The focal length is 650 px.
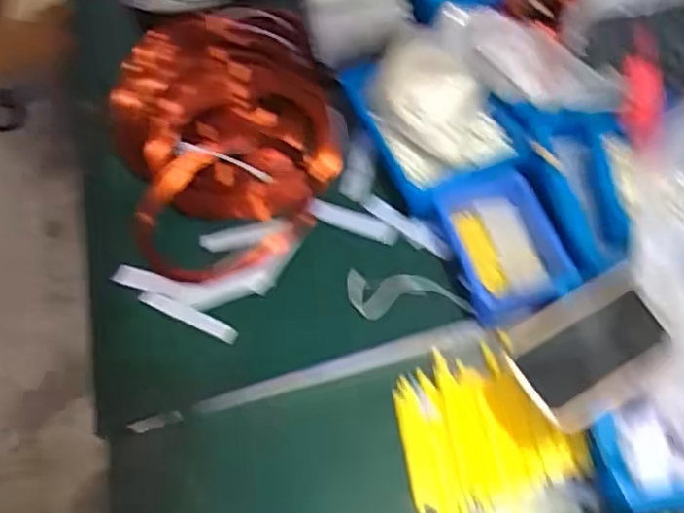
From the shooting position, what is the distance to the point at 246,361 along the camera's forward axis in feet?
2.20

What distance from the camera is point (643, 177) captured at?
1.794 feet

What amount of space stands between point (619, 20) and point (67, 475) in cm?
139.9

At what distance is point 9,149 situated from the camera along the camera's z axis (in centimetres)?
200.1

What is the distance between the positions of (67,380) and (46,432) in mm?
121

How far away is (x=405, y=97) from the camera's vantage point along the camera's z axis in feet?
2.32

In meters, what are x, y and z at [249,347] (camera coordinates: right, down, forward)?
(-0.095, 0.094, 0.678)

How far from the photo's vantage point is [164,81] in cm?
80.0

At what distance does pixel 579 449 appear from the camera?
1.848 feet

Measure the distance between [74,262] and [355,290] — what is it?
123.6cm

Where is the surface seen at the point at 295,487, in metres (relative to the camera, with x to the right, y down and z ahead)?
(-0.049, 0.249, 0.700)

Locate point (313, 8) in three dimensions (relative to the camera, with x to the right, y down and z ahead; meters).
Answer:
(-0.032, -0.287, 0.757)

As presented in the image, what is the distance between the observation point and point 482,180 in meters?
0.70

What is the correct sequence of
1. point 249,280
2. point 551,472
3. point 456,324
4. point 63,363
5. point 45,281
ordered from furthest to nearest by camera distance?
point 45,281 → point 63,363 → point 249,280 → point 456,324 → point 551,472

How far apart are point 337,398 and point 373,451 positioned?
78 mm

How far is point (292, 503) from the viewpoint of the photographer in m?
0.70

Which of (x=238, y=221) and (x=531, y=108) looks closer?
(x=531, y=108)

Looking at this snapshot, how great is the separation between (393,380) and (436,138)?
27.5 cm

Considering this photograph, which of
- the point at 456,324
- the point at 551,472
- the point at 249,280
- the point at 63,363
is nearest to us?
the point at 551,472

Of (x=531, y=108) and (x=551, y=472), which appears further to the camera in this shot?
(x=531, y=108)

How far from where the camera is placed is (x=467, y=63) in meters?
0.72

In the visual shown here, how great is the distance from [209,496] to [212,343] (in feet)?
0.54
